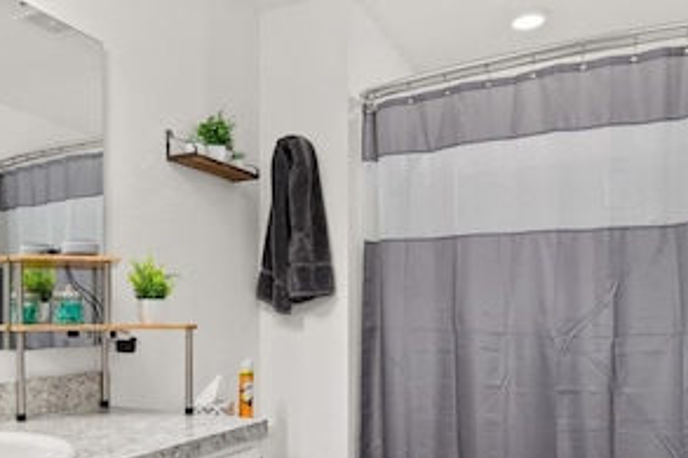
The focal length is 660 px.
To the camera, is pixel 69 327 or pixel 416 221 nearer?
pixel 69 327

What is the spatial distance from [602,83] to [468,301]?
33.2 inches

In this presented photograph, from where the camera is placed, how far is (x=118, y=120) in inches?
78.7

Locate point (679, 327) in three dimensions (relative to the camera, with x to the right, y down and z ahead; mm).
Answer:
(1033, 326, 2223)

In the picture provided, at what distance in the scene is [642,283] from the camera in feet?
7.50

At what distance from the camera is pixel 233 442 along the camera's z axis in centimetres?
150

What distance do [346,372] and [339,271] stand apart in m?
0.39

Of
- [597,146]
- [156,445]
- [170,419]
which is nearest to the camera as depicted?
[156,445]

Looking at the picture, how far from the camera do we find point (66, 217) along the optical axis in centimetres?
175

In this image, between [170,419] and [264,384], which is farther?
[264,384]

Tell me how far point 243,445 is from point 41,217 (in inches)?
31.4

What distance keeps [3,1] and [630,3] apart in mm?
2475

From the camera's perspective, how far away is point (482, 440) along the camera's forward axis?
2.41 meters

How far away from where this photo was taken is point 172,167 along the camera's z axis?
2.23m

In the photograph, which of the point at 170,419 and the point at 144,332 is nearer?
the point at 170,419

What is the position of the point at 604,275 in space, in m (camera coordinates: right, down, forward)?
(0.84, 0.17, 2.33)

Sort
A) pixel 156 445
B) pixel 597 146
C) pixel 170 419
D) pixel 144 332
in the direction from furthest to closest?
pixel 597 146
pixel 144 332
pixel 170 419
pixel 156 445

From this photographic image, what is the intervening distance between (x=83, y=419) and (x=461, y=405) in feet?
4.62

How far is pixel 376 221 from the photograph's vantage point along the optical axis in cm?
270

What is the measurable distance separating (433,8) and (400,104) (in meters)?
0.53

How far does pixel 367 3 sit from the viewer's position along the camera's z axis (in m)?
2.89

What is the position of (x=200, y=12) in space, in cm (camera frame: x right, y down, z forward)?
(-54, -78, 249)

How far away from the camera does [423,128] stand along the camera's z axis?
8.74 ft
